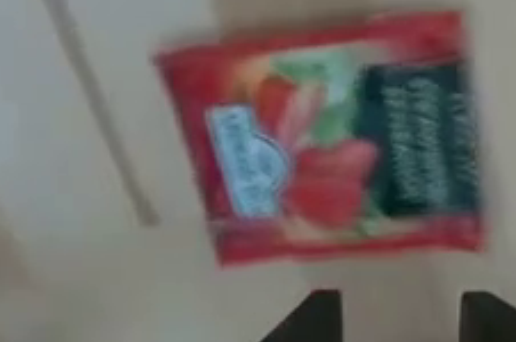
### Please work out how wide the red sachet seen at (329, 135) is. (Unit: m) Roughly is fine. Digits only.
0.08

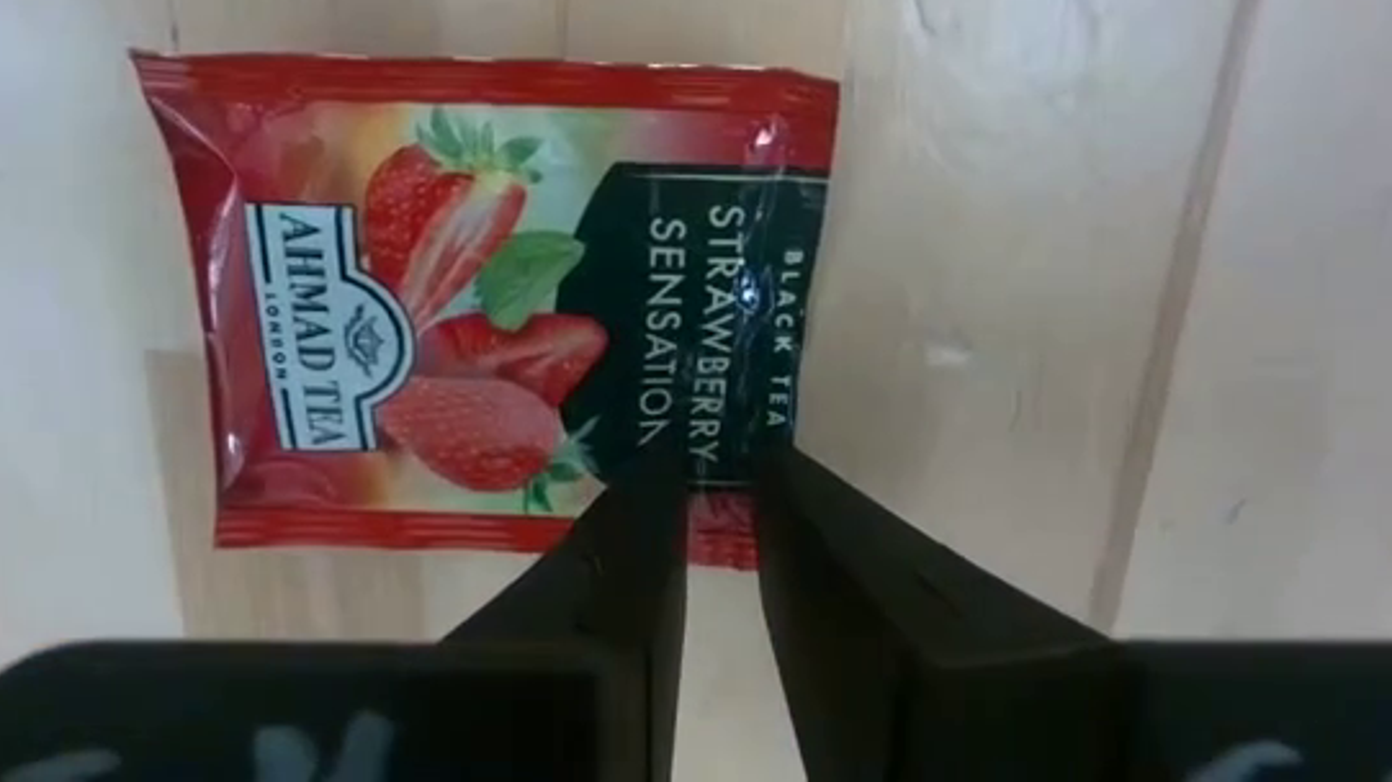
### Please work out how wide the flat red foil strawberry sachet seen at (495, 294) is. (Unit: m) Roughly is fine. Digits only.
0.07

